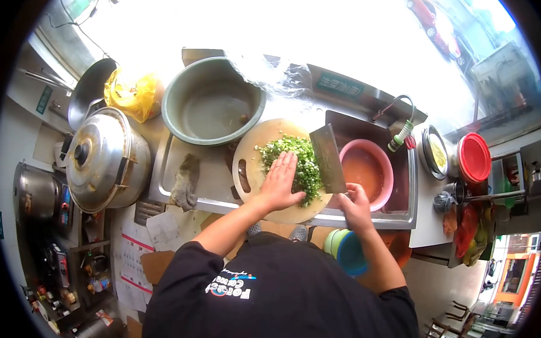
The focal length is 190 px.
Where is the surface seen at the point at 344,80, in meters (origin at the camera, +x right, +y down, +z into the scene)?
(0.290, -0.358, 0.642)

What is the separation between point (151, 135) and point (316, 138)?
0.660 meters

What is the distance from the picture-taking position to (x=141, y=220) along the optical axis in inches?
47.45

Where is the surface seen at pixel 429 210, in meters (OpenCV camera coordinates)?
(0.850, 0.213, 0.707)

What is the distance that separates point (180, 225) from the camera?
1257 mm

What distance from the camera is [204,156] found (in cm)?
63.6

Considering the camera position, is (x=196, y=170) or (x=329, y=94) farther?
(x=329, y=94)

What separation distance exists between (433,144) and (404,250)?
0.820m

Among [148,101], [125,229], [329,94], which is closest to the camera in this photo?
[148,101]

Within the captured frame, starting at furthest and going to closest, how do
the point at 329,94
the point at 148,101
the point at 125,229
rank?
the point at 125,229
the point at 329,94
the point at 148,101

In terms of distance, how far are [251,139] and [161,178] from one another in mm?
357

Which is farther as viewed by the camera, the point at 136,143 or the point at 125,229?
the point at 125,229

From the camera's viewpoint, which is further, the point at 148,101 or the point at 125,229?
the point at 125,229

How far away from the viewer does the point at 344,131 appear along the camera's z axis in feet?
6.176

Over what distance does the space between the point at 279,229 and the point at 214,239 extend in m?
1.037

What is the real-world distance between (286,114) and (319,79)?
19.8 centimetres

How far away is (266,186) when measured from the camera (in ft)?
1.582

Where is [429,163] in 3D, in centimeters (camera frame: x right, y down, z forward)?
(81.1, -3.8, 69.7)

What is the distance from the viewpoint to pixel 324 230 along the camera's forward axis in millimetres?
1425

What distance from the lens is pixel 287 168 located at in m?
0.489

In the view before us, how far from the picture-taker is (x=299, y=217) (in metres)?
0.608

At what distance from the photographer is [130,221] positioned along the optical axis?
1.218 metres

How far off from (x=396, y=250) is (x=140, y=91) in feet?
5.584
